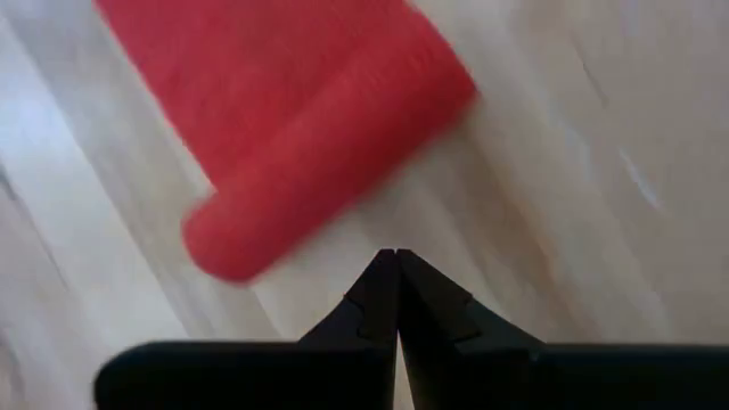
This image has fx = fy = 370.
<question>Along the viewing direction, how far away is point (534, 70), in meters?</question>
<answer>Its depth is about 0.11 m.</answer>
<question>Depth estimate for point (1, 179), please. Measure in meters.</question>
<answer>0.18 m from the camera.</answer>
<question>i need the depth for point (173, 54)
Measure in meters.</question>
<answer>0.13 m from the camera.</answer>
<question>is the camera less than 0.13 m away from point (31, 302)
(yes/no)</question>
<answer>No</answer>
